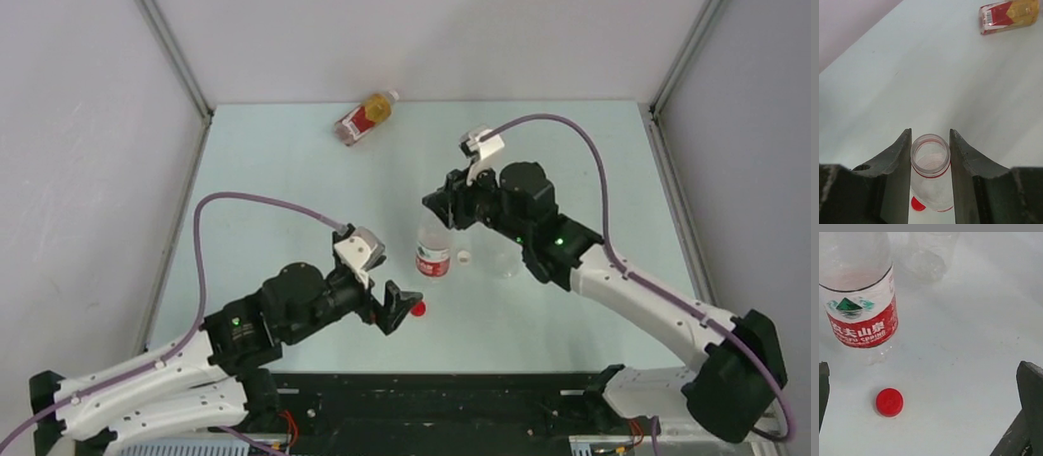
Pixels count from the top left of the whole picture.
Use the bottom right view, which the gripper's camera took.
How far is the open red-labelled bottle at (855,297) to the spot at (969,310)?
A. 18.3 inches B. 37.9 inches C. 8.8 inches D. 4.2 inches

C. 8.8 inches

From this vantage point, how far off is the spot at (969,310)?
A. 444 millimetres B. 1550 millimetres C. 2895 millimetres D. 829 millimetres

A. 444 millimetres

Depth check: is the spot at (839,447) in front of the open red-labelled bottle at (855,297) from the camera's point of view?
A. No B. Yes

A. No

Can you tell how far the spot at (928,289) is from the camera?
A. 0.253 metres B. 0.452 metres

B. 0.452 metres

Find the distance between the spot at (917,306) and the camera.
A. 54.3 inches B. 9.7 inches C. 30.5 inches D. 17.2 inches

D. 17.2 inches

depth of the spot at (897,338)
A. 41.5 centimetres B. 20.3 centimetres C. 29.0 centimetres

A. 41.5 centimetres

